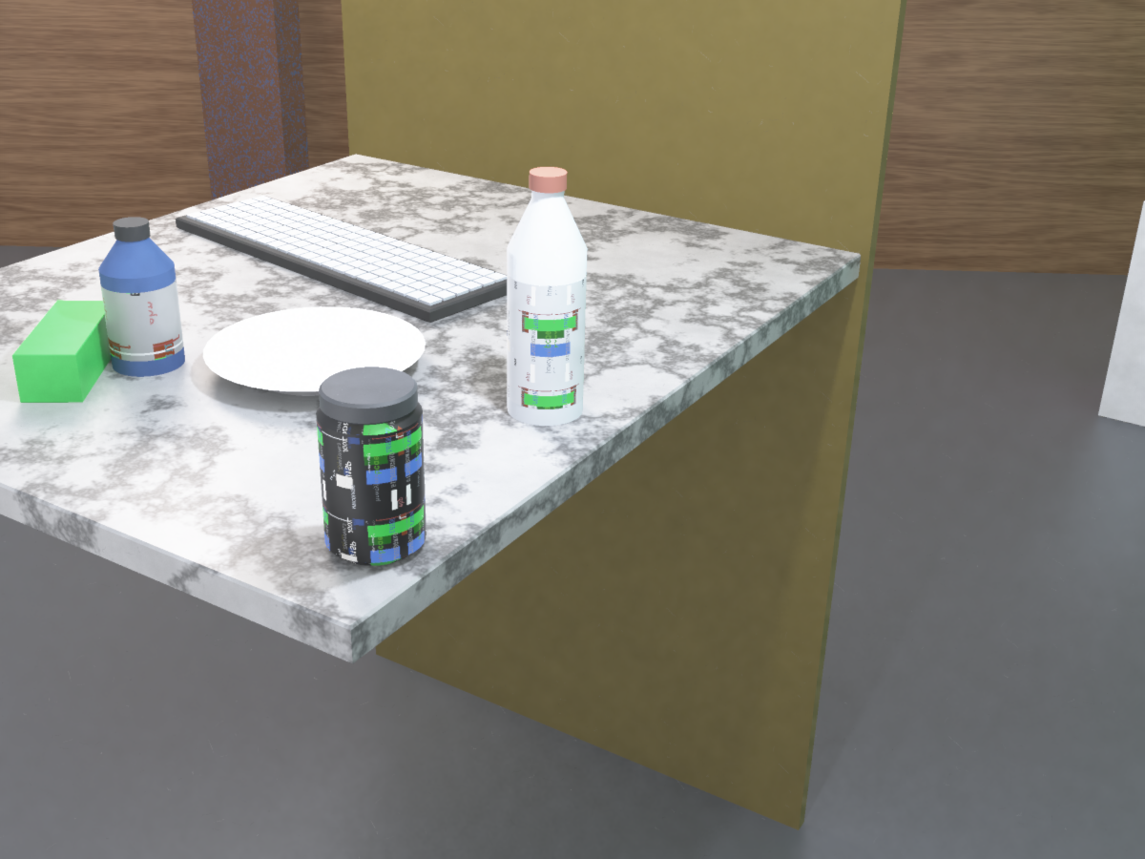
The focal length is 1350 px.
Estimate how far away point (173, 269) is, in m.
1.196
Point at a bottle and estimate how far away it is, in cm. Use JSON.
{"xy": [140, 303], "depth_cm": 117.7}
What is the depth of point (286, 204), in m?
1.626
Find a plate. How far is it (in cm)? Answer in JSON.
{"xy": [310, 347], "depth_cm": 126.4}
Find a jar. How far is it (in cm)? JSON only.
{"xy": [371, 465], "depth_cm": 89.0}
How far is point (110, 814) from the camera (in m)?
1.933
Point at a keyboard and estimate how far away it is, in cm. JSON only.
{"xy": [349, 257], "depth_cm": 145.9}
